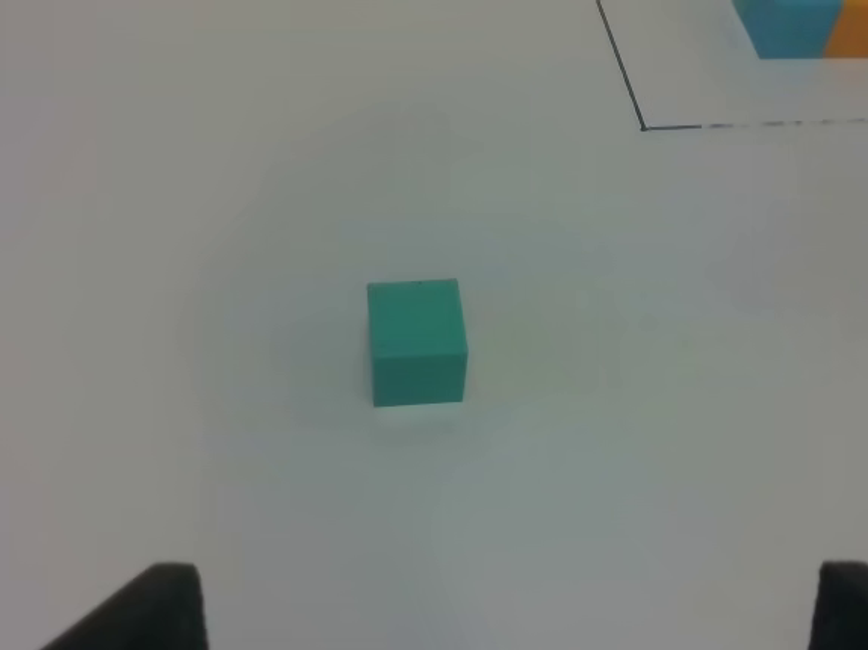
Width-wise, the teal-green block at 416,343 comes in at 40 mm.
